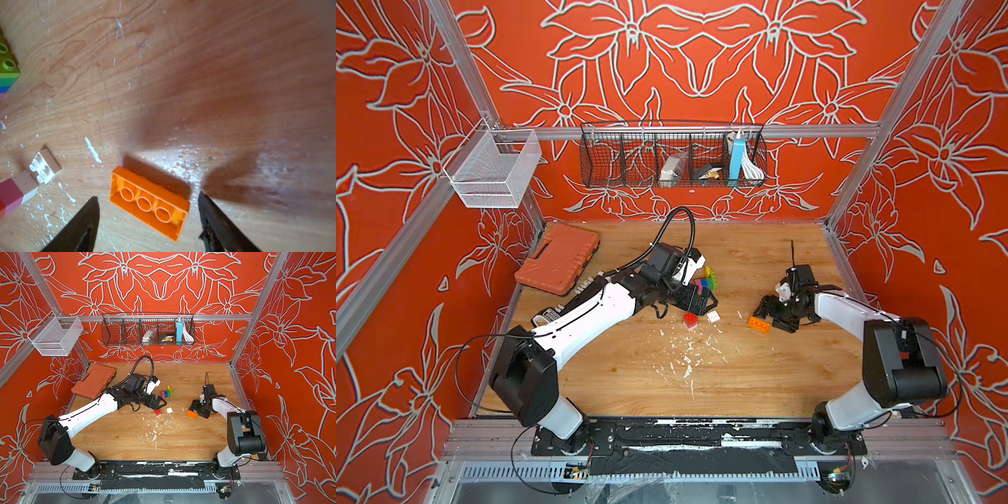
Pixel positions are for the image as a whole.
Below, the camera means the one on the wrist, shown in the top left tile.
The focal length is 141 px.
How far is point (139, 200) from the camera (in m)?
0.11
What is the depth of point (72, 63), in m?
0.12
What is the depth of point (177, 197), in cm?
10.4
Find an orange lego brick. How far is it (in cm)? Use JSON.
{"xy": [149, 203], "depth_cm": 11.0}
